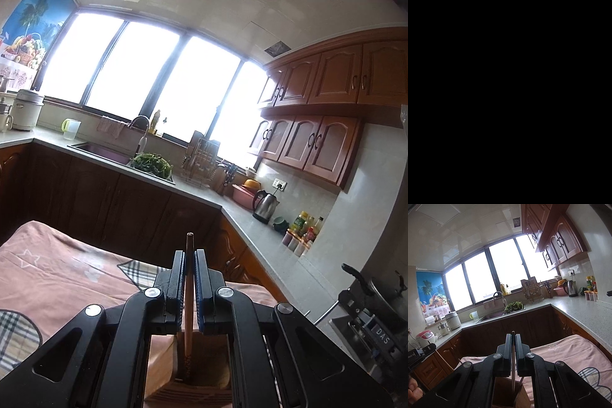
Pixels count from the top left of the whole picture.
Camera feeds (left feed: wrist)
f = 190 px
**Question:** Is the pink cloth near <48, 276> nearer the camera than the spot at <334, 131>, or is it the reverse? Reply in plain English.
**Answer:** I'd say the pink cloth near <48, 276>.

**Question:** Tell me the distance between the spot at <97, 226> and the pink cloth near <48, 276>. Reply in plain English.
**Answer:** 1.01 metres or so.

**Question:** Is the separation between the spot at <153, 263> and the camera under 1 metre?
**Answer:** No

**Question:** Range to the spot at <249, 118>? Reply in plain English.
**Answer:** 1.92 metres or so.

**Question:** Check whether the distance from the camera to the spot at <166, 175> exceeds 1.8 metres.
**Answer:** No

